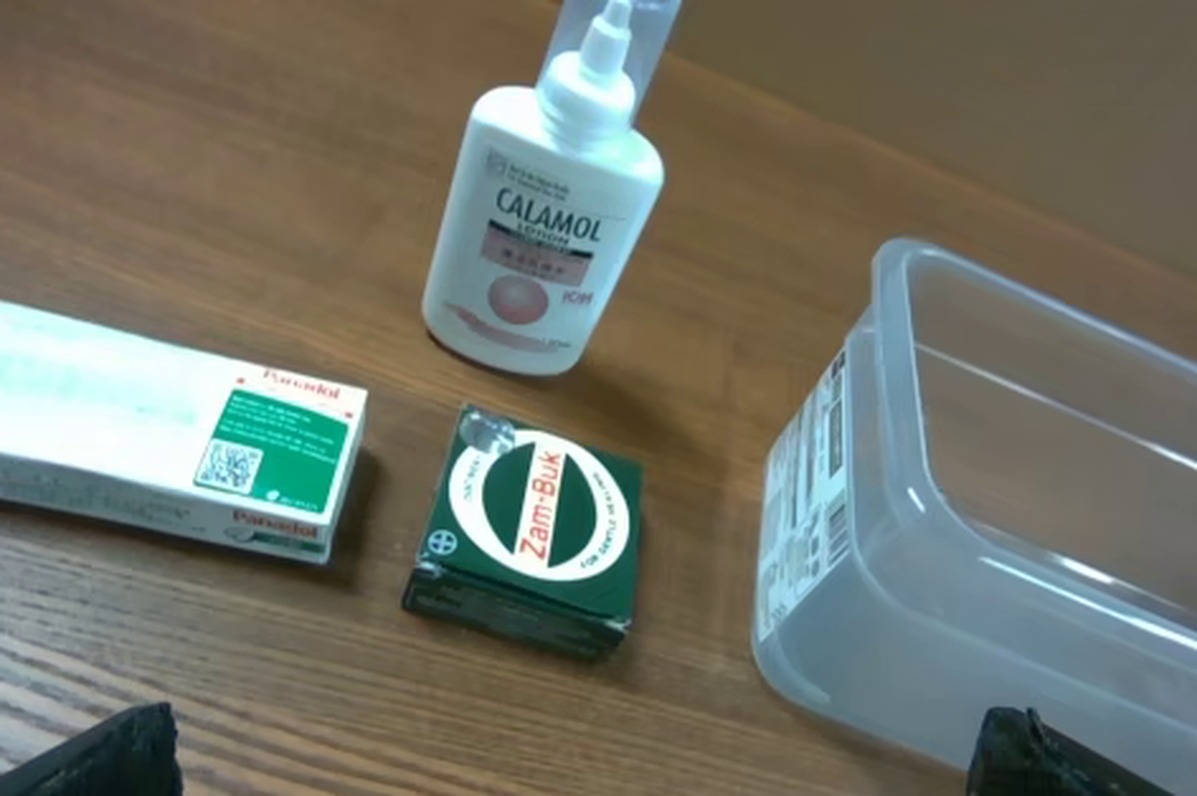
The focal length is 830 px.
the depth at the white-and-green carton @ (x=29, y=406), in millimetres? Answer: 208
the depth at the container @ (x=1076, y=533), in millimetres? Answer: 333
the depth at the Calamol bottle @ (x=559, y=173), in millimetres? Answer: 243
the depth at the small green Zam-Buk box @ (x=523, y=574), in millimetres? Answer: 225
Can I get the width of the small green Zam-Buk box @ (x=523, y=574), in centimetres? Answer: 6.0
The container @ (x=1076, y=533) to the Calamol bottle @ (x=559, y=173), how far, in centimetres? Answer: 25.4
